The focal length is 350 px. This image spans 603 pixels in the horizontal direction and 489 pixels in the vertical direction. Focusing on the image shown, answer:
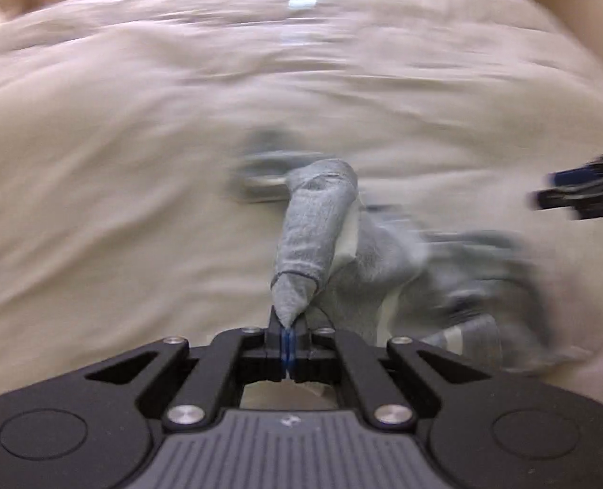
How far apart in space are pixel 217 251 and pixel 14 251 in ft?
0.799

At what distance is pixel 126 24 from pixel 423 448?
0.809 m

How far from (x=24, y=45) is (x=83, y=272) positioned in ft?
2.772

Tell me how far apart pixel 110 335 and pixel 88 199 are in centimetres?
15.9

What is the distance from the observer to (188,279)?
1.207 ft

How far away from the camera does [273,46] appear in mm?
635

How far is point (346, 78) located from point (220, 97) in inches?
8.91

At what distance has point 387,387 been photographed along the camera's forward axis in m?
0.071

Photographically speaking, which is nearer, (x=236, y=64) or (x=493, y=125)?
(x=493, y=125)

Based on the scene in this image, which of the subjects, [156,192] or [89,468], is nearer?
[89,468]

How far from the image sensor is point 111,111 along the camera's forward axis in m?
0.406

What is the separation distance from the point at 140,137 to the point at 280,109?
212 millimetres

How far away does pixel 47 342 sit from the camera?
0.275 m

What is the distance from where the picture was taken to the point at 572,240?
1.282 ft

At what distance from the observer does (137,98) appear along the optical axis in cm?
43.9

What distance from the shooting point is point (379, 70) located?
1.977 ft

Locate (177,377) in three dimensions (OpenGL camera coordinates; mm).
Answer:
(-31, -35, -82)

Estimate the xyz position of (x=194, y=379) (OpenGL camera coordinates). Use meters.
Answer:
(-0.024, -0.031, -0.073)

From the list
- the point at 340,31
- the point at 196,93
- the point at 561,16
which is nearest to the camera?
the point at 196,93

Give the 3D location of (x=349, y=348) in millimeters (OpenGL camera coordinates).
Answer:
(13, -29, -95)

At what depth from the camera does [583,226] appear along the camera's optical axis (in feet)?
1.316

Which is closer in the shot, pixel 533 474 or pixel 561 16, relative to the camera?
pixel 533 474

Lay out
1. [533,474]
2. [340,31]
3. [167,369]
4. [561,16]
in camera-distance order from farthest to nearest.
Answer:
1. [561,16]
2. [340,31]
3. [167,369]
4. [533,474]
